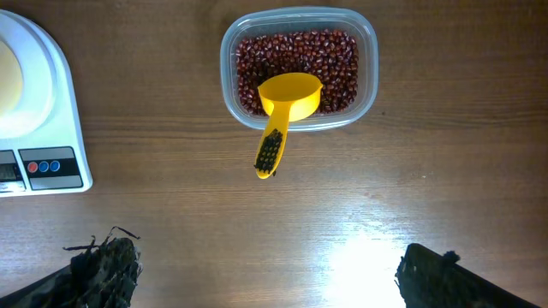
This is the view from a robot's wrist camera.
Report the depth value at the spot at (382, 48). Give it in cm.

Roughly 35.0 cm from the viewpoint.

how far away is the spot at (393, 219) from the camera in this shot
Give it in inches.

15.3 in.

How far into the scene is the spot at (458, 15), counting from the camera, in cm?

About 34.5 cm from the camera.

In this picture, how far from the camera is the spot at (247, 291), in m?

About 0.403 m from the camera.

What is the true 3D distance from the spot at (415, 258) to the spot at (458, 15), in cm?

It comes to 38.0 cm.

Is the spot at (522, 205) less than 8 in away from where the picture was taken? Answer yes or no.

No.

